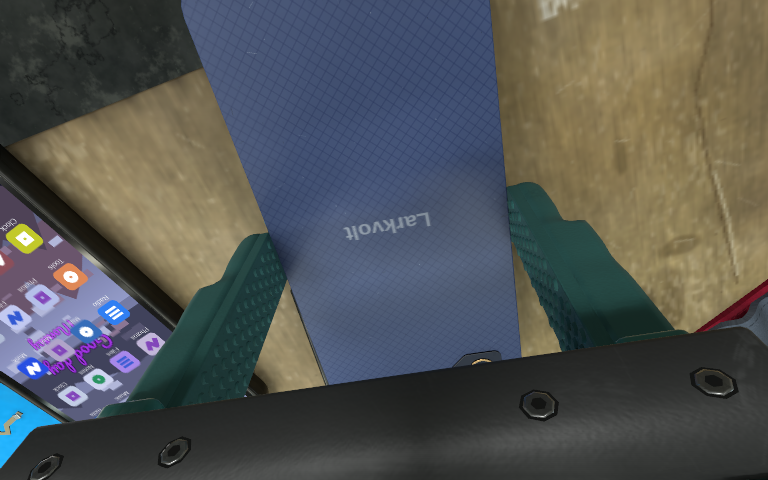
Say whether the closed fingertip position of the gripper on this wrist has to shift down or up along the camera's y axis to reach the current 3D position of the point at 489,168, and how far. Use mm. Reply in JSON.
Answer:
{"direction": "up", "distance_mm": 20}

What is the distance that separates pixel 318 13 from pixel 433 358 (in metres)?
0.129

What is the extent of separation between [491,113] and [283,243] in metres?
0.080

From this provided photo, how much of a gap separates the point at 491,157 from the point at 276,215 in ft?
0.235

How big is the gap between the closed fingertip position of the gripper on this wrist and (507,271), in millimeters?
43

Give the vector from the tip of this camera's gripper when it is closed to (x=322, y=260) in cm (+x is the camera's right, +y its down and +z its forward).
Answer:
(-2.4, 0.9, 0.3)

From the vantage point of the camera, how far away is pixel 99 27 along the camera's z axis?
80.5cm

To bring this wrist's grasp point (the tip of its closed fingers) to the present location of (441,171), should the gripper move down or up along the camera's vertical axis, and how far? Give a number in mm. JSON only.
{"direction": "up", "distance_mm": 19}

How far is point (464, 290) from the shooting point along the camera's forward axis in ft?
0.528

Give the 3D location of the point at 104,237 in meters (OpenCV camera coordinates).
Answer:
(-0.112, -0.001, 0.178)

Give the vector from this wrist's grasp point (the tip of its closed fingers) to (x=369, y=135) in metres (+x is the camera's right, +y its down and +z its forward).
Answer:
(-0.006, -0.029, -0.020)

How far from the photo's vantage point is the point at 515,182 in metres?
0.181

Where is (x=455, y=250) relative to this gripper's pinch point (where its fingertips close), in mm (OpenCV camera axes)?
(22, 5, 0)

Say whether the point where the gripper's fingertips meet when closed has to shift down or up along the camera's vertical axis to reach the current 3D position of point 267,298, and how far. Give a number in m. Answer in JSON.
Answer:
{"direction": "down", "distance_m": 0.020}

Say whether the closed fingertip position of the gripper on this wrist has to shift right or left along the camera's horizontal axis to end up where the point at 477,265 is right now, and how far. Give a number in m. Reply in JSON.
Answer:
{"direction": "right", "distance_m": 0.031}

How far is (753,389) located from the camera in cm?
5.2

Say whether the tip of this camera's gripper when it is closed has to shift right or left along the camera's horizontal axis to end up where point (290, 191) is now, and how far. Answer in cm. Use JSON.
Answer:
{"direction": "left", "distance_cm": 3.2}

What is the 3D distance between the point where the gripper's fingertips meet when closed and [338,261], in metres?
0.021

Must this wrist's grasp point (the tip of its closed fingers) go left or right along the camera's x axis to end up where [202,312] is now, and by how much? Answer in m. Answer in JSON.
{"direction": "left", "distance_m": 0.049}

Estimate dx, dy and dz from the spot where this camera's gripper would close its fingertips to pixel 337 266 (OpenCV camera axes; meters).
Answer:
(-0.019, 0.011, 0.004)
